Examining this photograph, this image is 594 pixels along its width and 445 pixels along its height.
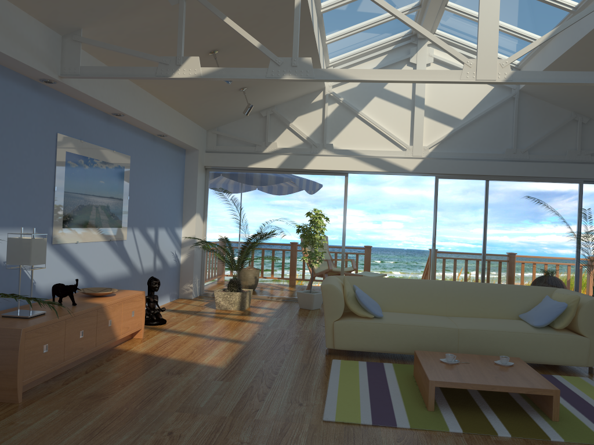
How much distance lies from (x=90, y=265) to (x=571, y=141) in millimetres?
6605

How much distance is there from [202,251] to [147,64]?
3.60 m

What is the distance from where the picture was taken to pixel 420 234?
14.0 meters

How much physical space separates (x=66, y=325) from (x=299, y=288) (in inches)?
178

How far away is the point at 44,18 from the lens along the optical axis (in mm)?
3698

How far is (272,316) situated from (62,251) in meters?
2.78

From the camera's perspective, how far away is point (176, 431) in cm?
283

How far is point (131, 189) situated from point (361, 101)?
3.71 m

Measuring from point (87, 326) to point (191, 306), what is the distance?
3.01m

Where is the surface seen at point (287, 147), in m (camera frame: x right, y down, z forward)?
(-0.15, -1.14, 7.84)

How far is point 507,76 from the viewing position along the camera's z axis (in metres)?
3.63

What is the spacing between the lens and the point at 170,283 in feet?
23.7

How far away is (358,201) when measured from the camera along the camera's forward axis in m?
14.2

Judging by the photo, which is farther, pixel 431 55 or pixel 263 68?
pixel 431 55

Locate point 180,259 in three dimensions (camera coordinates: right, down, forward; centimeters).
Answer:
(-172, 55, 759)

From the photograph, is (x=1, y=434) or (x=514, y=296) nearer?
(x=1, y=434)

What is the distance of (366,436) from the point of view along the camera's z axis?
9.44 feet

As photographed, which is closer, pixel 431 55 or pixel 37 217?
pixel 37 217

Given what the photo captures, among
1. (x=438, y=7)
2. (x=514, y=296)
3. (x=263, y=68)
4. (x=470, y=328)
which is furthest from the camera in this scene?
(x=438, y=7)

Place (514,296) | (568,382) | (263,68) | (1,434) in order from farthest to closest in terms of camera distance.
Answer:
(514,296), (568,382), (263,68), (1,434)

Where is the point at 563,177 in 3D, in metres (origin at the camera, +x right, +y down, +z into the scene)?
(3.78, -0.64, 7.30)

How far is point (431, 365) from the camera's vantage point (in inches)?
143

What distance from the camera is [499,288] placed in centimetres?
515
